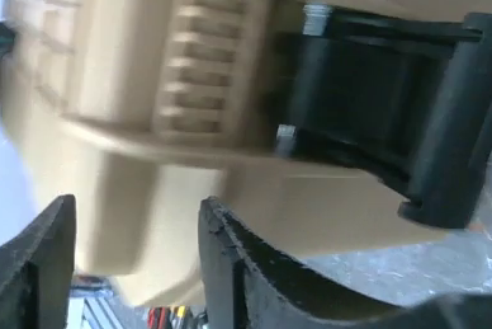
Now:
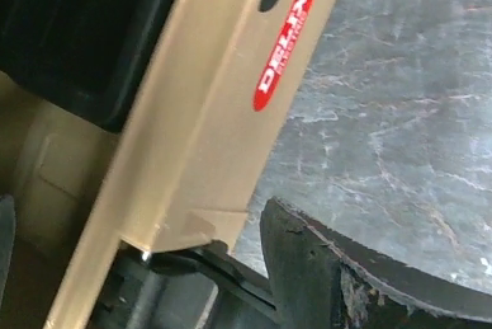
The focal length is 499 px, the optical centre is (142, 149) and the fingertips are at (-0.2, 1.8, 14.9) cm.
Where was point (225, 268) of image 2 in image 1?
[415, 30]
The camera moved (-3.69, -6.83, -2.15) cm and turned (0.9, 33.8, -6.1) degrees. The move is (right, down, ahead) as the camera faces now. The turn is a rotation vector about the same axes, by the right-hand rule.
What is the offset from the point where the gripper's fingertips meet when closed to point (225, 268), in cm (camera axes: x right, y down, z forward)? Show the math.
Same point in image 1: (415, 30)
Lens distortion: small
Without the rotation = (415, 30) rotated by (-0.9, -33.8, 6.1) degrees = (106, 64)
Parallax in y = 64 − 268 = -204 px
Pixels from centre = 64 − 149 = -85 px
Depth = (focal length × move down − pixels from centre × move ahead) / parallax = (499 × (-6.83) − (-85) × (-2.15)) / (-204) = (-3408.17 − 182.75) / (-204) = -3590.92 / (-204) = 17.6 cm
Right of the camera = (x − centre x) × depth / focal length = (225 − 142) × 17.6 / 499 = 2.9 cm
Down from the camera = (y − centre y) × depth / focal length = (268 − 149) × 17.6 / 499 = 4.2 cm
Offset = (right, down, depth) − fingertips = (2.9, 4.2, 17.6) − (-0.2, 1.8, 14.9) = (3.1, 2.4, 2.7) cm
Would closing now pinch that exact spot? no
